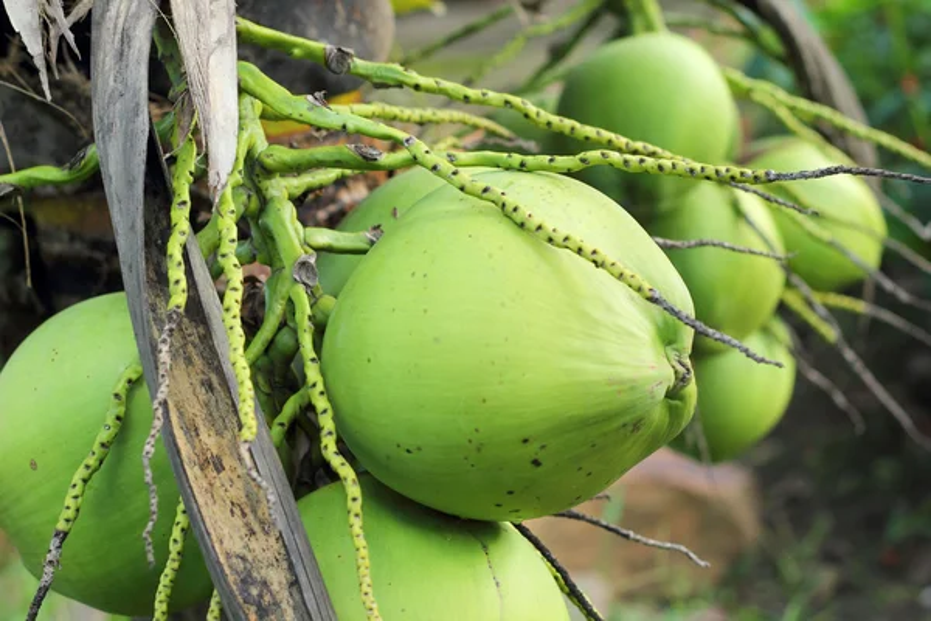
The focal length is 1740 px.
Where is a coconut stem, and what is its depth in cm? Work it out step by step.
Position in the image: (472, 188)
Endpoints: (244, 67), (779, 365)
Apparent size = sqrt((779 - 244)^2 + (365 - 67)^2) = 612 px
Physical size: about 33.3 cm
Distance from the camera = focal length * physical size / apparent size = 1740 * 33.3 / 612 = 94.7 cm
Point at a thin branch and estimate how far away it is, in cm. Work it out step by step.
Position in the image: (633, 536)
Endpoints: (554, 514), (709, 564)
Apparent size = sqrt((709 - 554)^2 + (564 - 514)^2) = 163 px
Physical size: about 10.7 cm
Distance from the camera = focal length * physical size / apparent size = 1740 * 10.7 / 163 = 114.2 cm
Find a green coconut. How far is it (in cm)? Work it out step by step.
Position in the image: (508, 354)
Endpoints: (328, 385), (691, 311)
Apparent size = sqrt((691 - 328)^2 + (385 - 311)^2) = 370 px
Physical size: about 20.0 cm
Distance from the camera = focal length * physical size / apparent size = 1740 * 20.0 / 370 = 94.1 cm
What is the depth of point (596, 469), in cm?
95.8
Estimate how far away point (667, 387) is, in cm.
96.4
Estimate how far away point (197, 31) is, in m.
0.97
